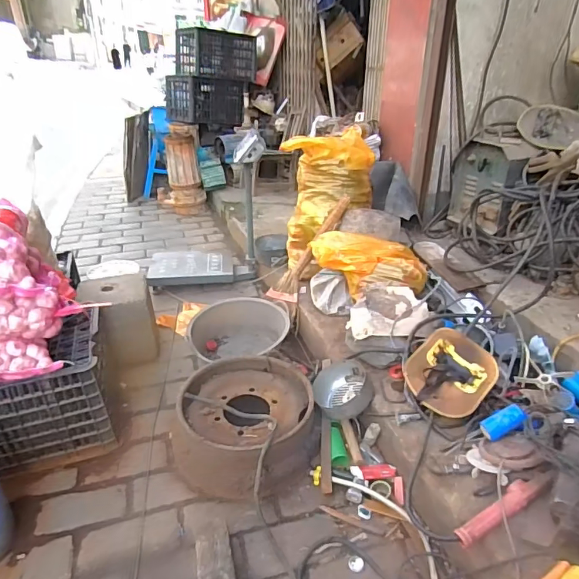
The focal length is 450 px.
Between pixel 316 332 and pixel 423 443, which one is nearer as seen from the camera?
pixel 423 443

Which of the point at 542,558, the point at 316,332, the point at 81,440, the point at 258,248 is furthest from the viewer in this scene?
the point at 258,248

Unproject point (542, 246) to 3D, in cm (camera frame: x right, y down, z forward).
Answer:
(83.1, -14.0, 149.2)

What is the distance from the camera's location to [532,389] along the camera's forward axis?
1257 mm

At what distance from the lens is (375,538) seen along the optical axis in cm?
111.6

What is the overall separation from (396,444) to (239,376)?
0.55 m

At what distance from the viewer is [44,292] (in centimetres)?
115.5

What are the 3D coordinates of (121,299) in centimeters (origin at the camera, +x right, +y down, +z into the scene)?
(-61.1, 3.9, 164.5)

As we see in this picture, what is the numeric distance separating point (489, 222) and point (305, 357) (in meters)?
0.91

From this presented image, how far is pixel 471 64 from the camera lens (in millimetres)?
1917

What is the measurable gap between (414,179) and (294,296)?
2.396 feet

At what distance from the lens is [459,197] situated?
1971 mm

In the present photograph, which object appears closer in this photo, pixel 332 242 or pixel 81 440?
pixel 81 440

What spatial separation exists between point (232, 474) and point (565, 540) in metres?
0.76

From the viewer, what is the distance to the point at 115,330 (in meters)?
1.61

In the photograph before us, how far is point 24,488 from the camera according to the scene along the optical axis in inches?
49.17

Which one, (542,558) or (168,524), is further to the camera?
(168,524)

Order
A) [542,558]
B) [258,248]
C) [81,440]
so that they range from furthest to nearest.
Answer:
[258,248], [81,440], [542,558]

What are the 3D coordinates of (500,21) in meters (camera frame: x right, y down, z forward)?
(0.867, -1.100, 1.892)

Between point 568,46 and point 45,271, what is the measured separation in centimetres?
226.6

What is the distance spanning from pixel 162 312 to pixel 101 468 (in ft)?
2.74

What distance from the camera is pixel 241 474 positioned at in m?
1.19

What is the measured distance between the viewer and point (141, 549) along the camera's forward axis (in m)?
1.10
